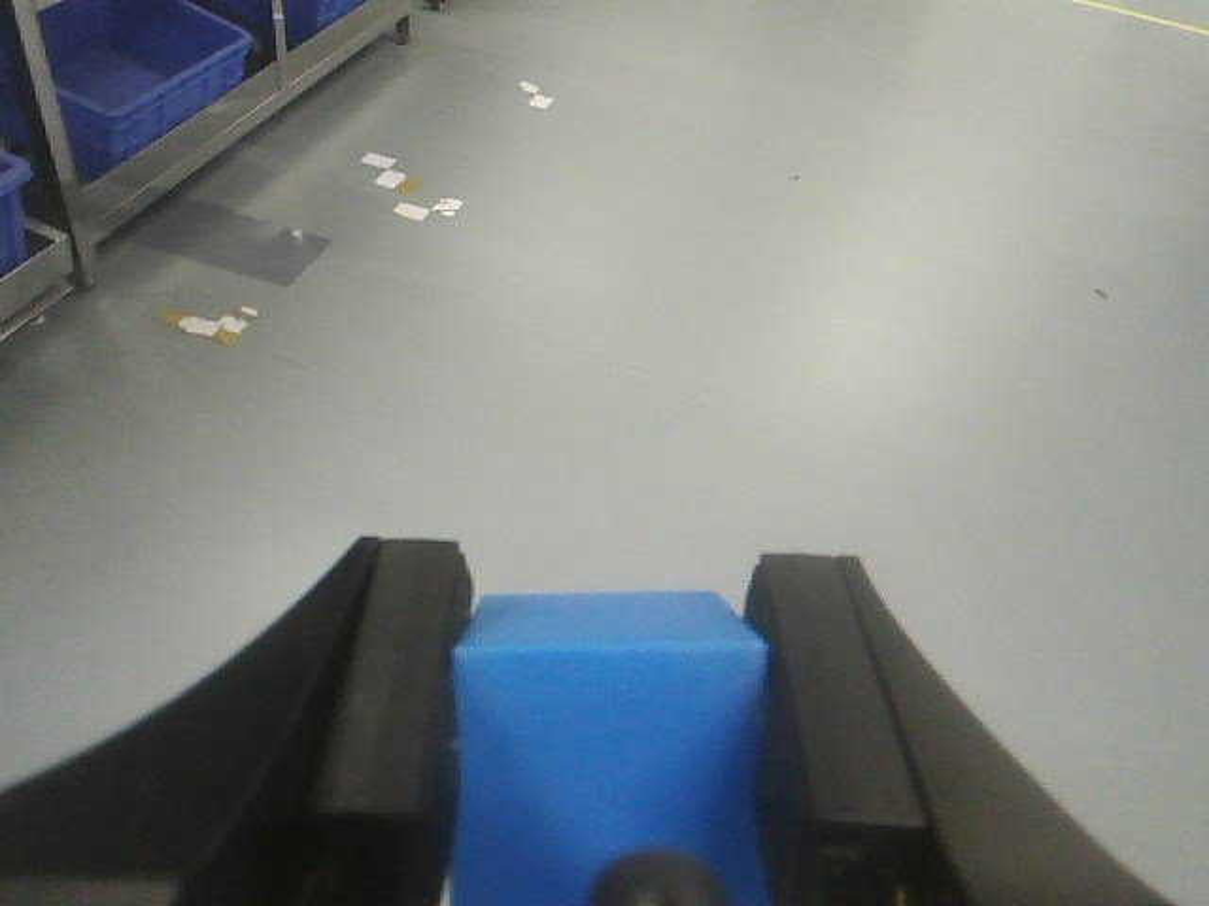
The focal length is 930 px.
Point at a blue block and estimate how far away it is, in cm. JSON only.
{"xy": [609, 757], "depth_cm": 11.1}
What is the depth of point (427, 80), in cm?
232.8
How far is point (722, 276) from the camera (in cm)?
187.7
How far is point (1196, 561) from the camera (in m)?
1.39
